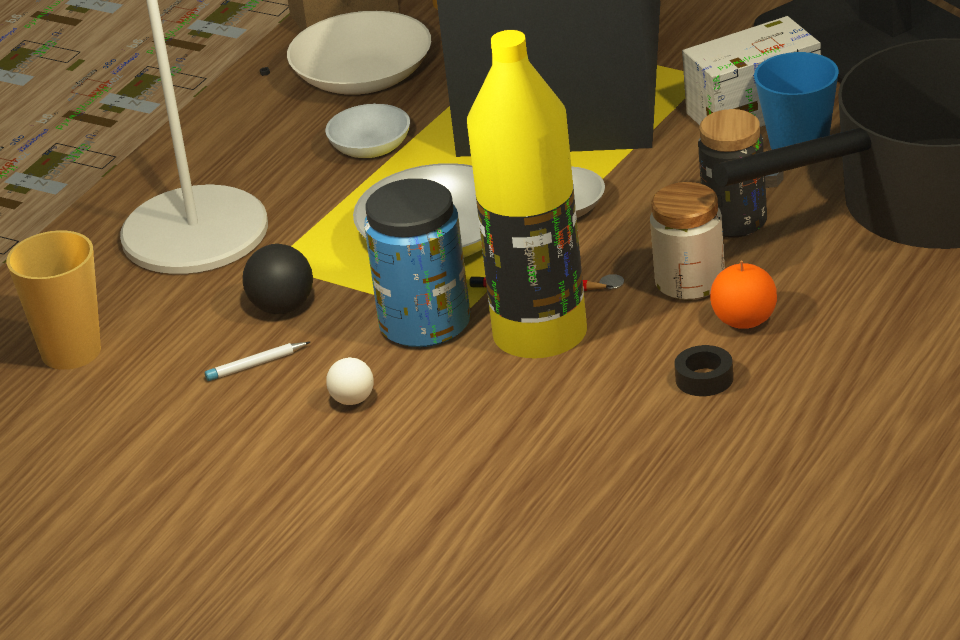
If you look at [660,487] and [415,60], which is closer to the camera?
[660,487]

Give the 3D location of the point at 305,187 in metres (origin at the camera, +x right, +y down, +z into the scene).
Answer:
(-0.177, -0.134, 2.997)

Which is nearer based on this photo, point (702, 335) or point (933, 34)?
point (702, 335)

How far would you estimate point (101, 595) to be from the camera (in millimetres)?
2495

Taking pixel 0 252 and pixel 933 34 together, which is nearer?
pixel 933 34

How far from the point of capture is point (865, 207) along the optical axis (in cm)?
281.8

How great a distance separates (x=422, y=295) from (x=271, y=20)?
8.391 ft

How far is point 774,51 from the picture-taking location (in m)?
2.975

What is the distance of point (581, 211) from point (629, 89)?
15.7cm

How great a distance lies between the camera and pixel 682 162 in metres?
2.964

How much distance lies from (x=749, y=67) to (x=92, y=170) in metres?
2.082

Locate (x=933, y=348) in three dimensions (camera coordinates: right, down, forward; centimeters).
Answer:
(40.8, 2.6, 266.4)

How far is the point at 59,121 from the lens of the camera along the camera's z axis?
4978 millimetres

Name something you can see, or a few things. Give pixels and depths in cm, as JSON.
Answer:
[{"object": "cup", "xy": [58, 296], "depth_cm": 271.6}]

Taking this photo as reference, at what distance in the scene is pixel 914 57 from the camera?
2892 millimetres

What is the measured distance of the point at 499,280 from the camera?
2.678 m

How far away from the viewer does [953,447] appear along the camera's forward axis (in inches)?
100.14

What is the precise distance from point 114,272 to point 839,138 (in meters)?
0.719
